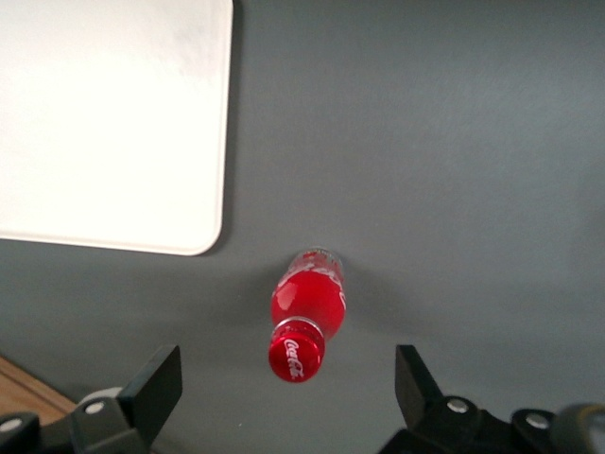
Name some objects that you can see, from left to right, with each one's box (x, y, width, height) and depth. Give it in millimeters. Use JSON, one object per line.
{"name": "white plastic tray", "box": [0, 0, 233, 254], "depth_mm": 344}
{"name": "red coca-cola bottle", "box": [268, 248, 78, 135], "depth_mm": 219}

